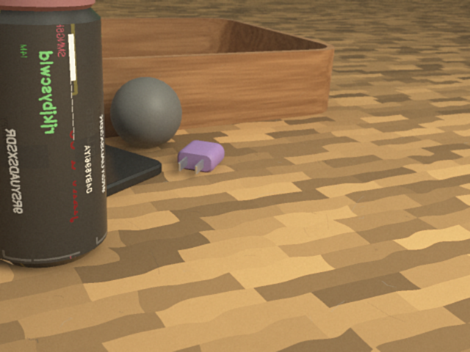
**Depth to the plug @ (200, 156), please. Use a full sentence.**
Seen from the camera, the plug @ (200, 156) lies at a depth of 41 centimetres.

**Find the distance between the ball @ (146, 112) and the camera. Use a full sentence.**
Relative to the camera, the ball @ (146, 112) sits at a depth of 42 centimetres.

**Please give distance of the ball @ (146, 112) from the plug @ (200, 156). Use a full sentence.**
The plug @ (200, 156) lies at a distance from the ball @ (146, 112) of about 6 centimetres.

